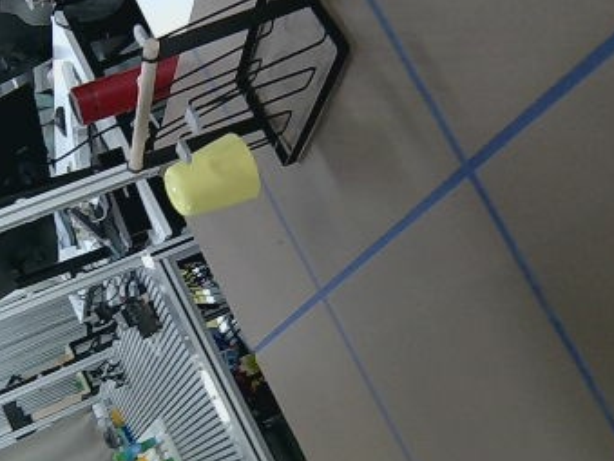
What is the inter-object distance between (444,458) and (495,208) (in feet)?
1.227

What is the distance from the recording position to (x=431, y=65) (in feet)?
2.322

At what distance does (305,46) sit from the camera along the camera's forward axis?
872mm

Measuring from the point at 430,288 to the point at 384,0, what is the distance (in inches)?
10.98

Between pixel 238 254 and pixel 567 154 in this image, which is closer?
pixel 567 154

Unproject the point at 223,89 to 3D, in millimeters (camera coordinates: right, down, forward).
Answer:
(-109, -183, 1101)

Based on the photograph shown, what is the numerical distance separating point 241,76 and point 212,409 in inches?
48.54

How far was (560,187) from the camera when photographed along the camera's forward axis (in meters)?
0.631

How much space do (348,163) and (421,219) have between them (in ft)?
0.390

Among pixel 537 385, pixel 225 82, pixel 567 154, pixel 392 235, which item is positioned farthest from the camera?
pixel 225 82

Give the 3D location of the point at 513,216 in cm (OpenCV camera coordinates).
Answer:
(16.1, -1.0, 68.7)

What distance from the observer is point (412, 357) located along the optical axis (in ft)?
3.047

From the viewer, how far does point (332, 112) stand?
34.64 inches

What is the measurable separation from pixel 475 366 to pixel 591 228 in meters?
0.244

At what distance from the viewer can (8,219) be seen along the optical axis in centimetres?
139.7

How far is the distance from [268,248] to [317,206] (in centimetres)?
20.6

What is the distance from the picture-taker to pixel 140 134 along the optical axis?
876 millimetres

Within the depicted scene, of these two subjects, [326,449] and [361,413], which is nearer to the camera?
[361,413]

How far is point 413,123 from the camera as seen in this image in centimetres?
75.8

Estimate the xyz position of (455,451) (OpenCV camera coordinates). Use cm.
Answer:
(16.1, 24.1, 92.2)

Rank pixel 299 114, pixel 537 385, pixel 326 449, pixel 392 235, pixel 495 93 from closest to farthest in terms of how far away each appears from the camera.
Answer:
pixel 495 93, pixel 537 385, pixel 392 235, pixel 299 114, pixel 326 449

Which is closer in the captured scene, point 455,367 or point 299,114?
point 455,367

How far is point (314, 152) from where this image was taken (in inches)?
37.22
